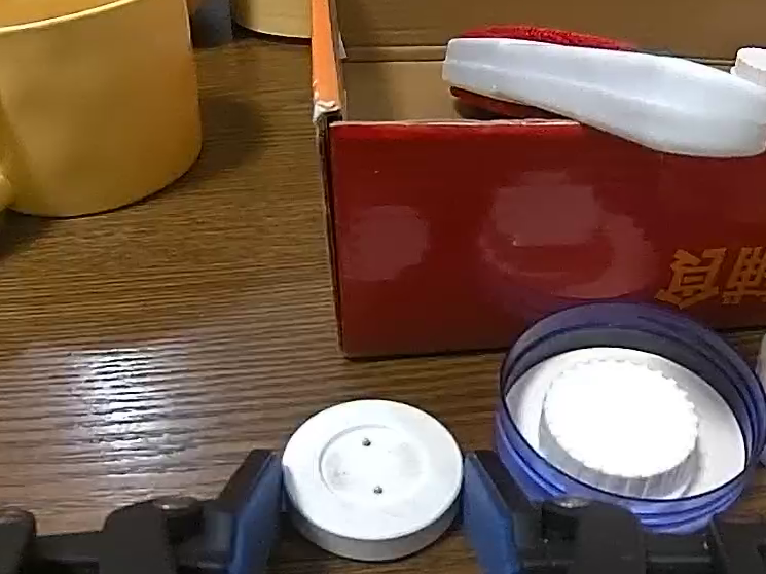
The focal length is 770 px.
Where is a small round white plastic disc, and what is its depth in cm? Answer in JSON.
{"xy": [371, 493], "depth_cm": 15.5}
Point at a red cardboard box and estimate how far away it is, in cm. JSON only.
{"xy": [688, 234], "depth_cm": 18.4}
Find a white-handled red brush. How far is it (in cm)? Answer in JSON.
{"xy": [606, 95], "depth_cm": 14.1}
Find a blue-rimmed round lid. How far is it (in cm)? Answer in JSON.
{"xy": [631, 419], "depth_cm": 16.3}
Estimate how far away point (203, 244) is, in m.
0.255
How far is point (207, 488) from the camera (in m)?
0.174
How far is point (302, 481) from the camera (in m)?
0.157
